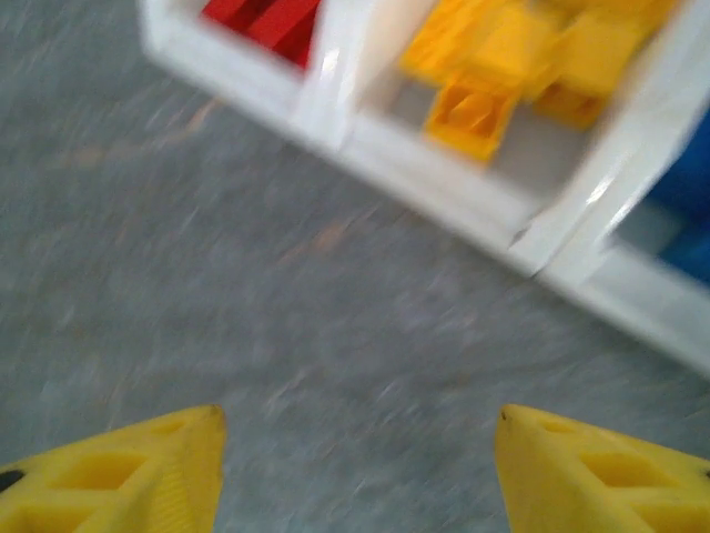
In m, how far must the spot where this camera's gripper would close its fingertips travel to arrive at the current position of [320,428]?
0.129

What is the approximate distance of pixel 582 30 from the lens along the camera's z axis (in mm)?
197

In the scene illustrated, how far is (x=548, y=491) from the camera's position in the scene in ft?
0.227

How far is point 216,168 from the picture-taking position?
253 millimetres

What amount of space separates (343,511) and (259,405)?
6.4 centimetres

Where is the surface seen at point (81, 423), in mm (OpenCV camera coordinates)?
(-148, 86, 229)

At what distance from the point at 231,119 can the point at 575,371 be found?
232mm

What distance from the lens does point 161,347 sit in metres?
0.233

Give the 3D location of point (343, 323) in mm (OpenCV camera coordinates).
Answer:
(-8, 31, 222)

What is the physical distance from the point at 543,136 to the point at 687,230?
81 millimetres

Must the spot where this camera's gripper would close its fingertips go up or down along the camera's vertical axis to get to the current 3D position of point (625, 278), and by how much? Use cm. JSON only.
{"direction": "up", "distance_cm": 2.9}

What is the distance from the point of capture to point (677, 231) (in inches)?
8.12

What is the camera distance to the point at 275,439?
21.4 cm

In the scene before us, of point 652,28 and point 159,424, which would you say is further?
point 652,28

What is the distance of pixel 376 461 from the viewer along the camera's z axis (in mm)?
205

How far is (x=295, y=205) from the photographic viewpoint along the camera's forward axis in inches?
9.46

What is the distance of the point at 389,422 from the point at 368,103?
0.154 metres

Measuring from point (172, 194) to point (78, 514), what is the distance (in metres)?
0.221

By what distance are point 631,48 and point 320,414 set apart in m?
0.226

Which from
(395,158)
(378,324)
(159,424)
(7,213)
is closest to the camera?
(159,424)

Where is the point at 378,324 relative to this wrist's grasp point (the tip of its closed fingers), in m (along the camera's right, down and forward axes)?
(0.009, -0.004, 0.126)

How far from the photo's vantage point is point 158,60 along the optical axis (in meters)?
0.276

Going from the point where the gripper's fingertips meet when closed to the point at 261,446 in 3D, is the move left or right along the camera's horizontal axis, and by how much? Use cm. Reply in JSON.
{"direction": "left", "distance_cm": 4.9}

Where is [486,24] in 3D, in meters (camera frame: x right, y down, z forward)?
(0.058, -0.108, 0.196)

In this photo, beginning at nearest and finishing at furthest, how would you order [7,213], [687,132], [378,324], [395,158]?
1. [687,132]
2. [395,158]
3. [378,324]
4. [7,213]

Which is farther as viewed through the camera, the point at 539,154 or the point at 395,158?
the point at 539,154
